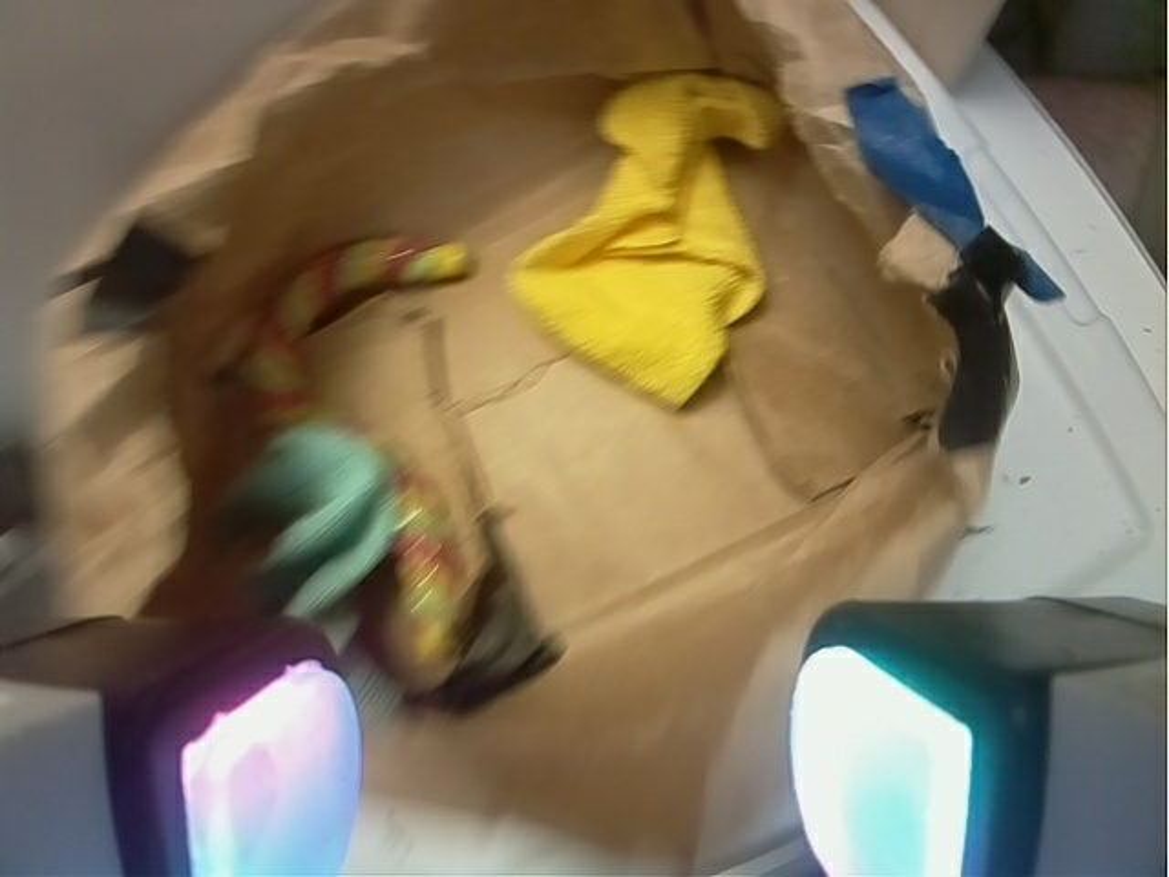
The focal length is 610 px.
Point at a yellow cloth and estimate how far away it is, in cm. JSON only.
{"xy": [658, 245], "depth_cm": 21.8}
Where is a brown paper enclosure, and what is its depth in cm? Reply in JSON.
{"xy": [603, 549], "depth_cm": 21.9}
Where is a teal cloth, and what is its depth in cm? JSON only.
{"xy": [320, 503], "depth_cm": 19.9}
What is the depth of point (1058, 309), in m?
0.209
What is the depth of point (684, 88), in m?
0.202
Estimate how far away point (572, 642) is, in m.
0.215
